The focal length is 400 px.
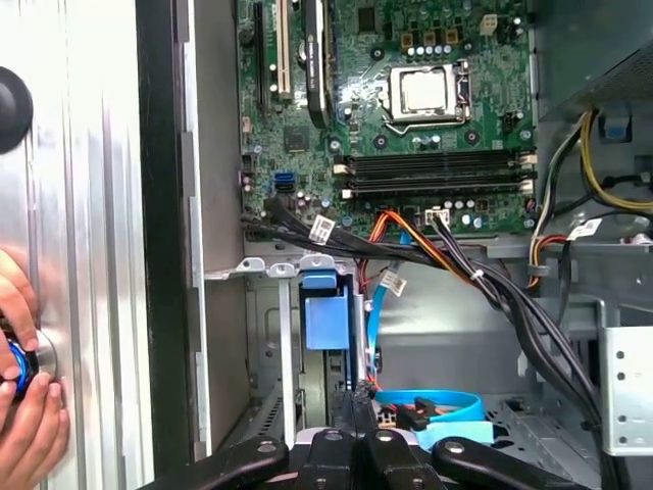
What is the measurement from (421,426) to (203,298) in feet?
0.38

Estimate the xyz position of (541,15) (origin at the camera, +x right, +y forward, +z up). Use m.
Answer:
(0.175, 0.325, 0.191)

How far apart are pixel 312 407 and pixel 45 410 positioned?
29.7cm

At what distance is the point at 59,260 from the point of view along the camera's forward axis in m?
0.38

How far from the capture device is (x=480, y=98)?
0.33 m

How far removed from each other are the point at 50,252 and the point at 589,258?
0.45m

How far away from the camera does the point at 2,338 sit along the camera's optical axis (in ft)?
1.11

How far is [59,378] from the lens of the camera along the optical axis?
0.38 meters

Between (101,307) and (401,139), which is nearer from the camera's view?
(401,139)

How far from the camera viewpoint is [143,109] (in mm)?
191

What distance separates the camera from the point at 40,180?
384 mm

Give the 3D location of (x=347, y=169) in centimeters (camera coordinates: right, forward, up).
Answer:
(1.7, 32.5, 6.4)

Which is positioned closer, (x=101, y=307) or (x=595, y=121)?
(x=595, y=121)

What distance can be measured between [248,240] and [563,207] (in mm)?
267

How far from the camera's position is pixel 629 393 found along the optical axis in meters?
0.19

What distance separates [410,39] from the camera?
333mm

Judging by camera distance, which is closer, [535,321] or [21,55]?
[535,321]

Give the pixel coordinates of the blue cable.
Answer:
(438,403)
